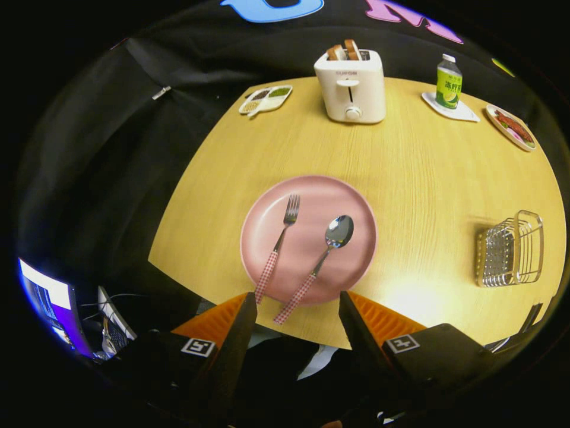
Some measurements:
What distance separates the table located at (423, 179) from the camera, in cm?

About 26.1 centimetres

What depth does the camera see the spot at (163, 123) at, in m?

About 0.673 metres

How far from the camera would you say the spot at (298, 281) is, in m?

About 0.270 metres

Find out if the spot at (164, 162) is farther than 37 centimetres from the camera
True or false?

True

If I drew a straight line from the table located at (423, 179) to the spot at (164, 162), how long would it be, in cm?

About 96.6 centimetres

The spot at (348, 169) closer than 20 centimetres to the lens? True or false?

False

